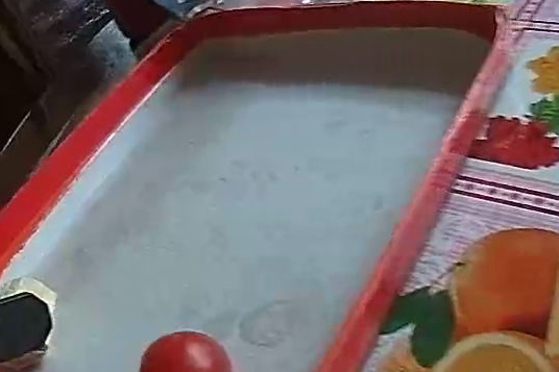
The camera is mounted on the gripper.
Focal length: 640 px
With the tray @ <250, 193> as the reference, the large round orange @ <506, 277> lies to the right in the picture.
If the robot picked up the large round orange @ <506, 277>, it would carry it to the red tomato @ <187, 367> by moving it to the left in the frame.
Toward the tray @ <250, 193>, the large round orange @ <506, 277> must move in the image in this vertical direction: up.
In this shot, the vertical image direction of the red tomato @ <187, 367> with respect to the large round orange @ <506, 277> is down.
